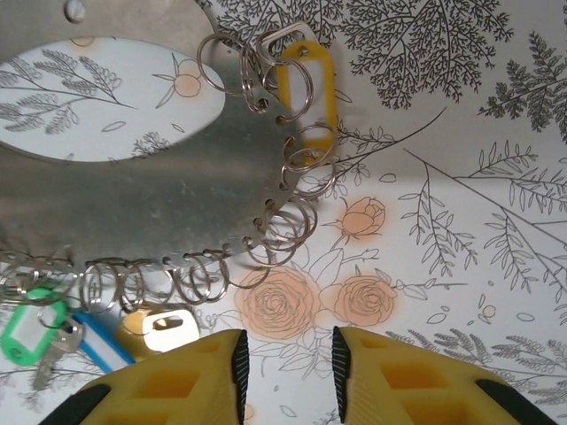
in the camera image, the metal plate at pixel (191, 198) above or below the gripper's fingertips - above
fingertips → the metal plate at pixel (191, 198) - 8 cm
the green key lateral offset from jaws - left: 13 cm
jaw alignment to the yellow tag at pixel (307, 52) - right: 1 cm, up: 7 cm
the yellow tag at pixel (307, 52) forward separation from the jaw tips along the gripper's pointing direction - 8 cm
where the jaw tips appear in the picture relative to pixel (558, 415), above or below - above
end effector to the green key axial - 6 cm
